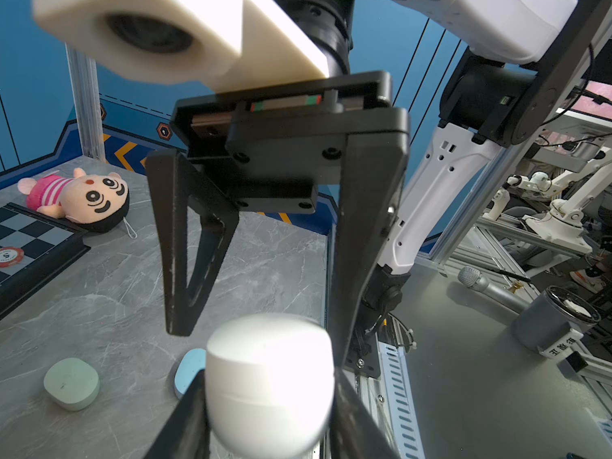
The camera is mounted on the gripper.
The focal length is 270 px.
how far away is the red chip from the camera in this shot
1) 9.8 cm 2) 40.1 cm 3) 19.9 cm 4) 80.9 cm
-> 2) 40.1 cm
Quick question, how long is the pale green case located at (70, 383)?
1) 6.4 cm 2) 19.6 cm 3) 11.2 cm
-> 1) 6.4 cm
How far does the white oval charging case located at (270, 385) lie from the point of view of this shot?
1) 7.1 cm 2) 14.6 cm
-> 1) 7.1 cm
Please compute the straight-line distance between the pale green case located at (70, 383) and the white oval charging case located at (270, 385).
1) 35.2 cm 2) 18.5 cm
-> 1) 35.2 cm
